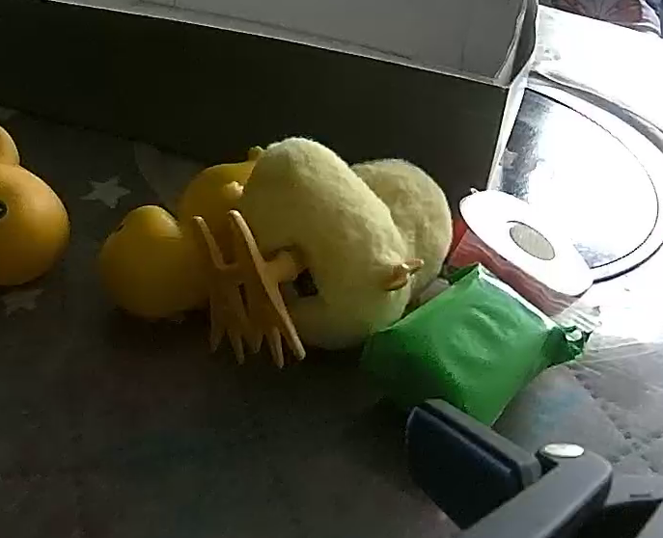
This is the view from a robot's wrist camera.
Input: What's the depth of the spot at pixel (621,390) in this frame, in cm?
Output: 25.2 cm.
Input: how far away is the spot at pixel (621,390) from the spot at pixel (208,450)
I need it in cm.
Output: 15.1 cm.
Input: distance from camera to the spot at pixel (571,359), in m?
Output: 0.242 m.
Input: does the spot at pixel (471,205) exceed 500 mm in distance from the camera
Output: No.
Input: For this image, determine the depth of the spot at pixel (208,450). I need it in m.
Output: 0.211 m.
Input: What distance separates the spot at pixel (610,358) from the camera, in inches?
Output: 10.4 in.
